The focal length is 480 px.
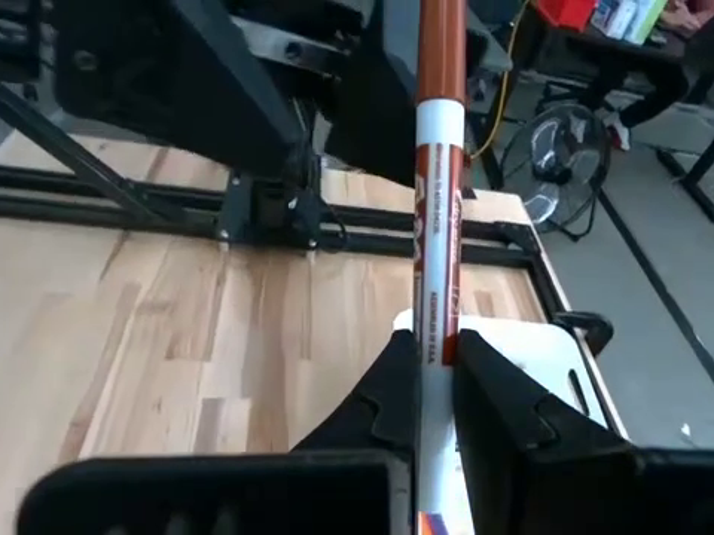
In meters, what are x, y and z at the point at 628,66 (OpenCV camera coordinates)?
(1.457, -1.083, 2.469)

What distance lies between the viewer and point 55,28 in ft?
0.388

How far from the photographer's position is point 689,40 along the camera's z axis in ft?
6.792

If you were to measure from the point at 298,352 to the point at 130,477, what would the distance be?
0.483m

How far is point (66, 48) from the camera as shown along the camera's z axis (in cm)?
12.0

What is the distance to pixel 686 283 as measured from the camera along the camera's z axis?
2073 millimetres

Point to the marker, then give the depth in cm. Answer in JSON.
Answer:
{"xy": [435, 283], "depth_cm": 9.7}

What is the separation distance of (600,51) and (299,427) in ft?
8.802

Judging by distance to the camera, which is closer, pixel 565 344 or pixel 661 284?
pixel 565 344

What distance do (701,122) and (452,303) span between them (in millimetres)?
4268

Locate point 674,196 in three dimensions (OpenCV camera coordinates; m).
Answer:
(1.824, -0.407, 2.624)

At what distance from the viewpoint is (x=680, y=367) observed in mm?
1700

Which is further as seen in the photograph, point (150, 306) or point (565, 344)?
point (150, 306)

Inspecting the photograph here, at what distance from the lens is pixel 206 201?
623 mm

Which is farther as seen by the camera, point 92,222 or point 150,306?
point 92,222

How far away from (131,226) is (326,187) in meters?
0.258

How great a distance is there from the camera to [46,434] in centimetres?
41.5

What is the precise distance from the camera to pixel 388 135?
0.141 meters
